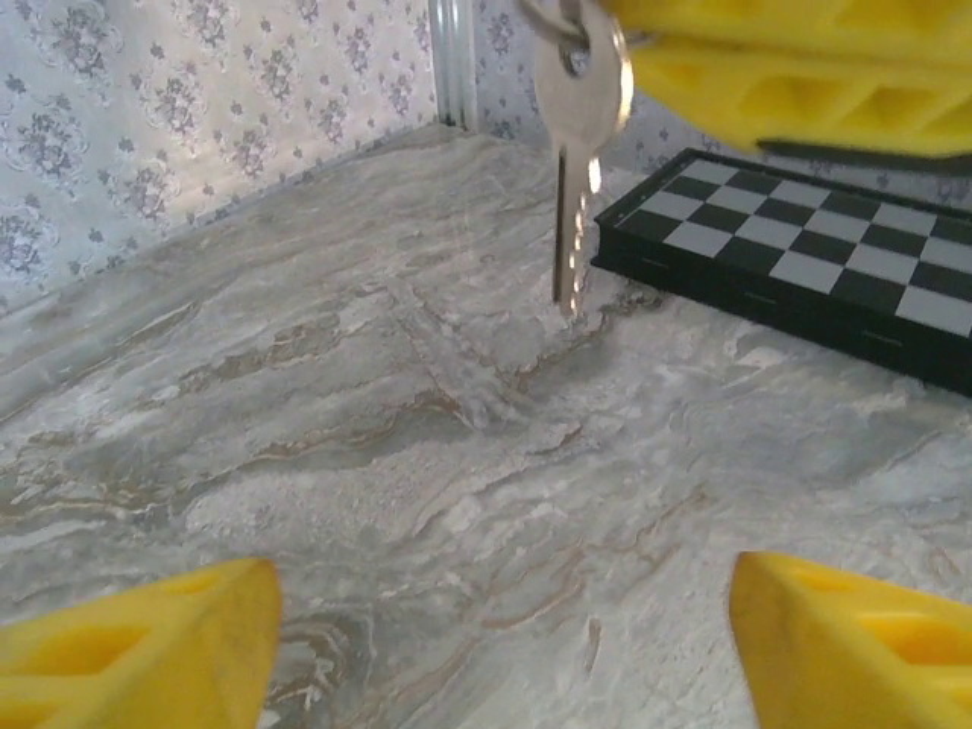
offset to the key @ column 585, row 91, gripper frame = 0.01 m right, 0.07 m up and 0.00 m forward.
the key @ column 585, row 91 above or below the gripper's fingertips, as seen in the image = Above.
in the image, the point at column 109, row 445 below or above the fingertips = Above.
